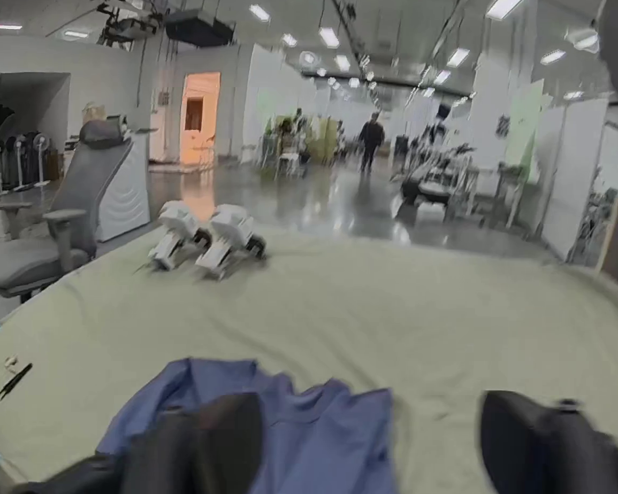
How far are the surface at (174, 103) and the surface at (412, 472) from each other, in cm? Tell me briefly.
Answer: The surface at (412, 472) lies at a distance from the surface at (174, 103) of about 826.0 cm.
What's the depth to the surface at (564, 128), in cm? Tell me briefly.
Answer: The distance between the lens and the surface at (564, 128) is 247.4 cm.
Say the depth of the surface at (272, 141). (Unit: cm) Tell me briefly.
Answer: From the lens, the surface at (272, 141) is about 651.1 cm away.
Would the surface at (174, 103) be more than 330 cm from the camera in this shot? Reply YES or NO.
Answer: YES.
